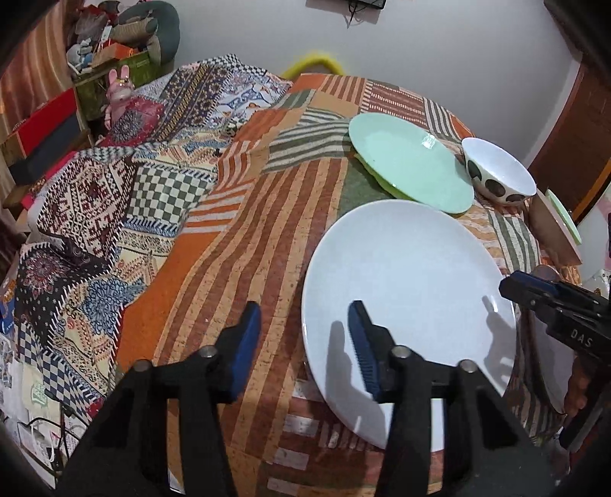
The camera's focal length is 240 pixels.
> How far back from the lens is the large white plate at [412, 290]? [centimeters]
16 cm
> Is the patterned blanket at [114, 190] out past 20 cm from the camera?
Yep
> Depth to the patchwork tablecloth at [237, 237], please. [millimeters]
222 mm
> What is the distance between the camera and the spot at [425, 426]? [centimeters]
4 cm
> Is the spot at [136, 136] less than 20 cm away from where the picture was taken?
Nope
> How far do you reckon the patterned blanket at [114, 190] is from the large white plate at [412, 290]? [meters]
0.49 m
